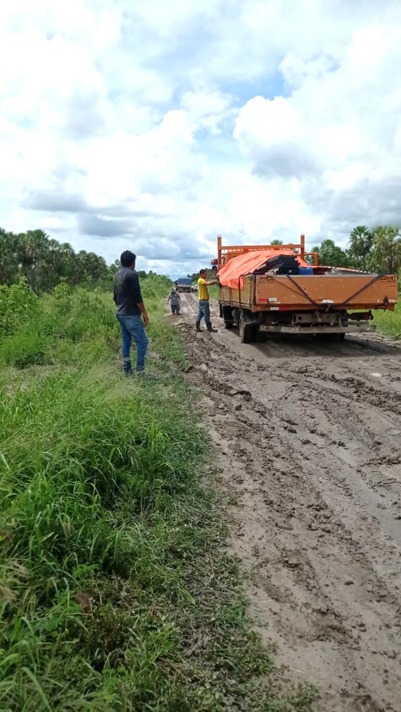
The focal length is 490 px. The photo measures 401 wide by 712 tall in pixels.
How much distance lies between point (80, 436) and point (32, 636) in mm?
1766

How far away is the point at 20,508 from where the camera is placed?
9.01ft

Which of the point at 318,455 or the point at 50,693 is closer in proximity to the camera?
the point at 50,693

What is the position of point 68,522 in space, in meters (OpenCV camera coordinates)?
(-0.73, 0.93, 2.75)

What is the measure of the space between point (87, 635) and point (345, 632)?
1.26 meters

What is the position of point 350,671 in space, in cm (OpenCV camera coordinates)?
(67, 142, 222)

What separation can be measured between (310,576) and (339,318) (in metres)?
7.87

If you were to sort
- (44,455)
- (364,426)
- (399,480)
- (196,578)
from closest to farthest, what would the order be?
(196,578)
(44,455)
(399,480)
(364,426)

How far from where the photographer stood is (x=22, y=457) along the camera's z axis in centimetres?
334

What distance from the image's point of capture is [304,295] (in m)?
9.79

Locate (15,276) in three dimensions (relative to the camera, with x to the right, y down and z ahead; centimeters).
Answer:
(-1819, -780, 4872)

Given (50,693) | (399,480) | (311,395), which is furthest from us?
(311,395)

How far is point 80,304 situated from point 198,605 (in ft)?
36.2

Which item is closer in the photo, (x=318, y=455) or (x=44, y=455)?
(x=44, y=455)

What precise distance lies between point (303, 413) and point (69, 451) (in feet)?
10.8

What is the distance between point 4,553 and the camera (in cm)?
241

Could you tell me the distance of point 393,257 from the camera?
3750 centimetres

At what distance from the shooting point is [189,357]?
9.97 m

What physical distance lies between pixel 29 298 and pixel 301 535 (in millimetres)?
9907

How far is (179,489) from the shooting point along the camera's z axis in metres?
3.78

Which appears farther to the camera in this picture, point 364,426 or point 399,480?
point 364,426

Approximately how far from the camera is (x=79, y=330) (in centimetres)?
995

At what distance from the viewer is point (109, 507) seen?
3426 millimetres
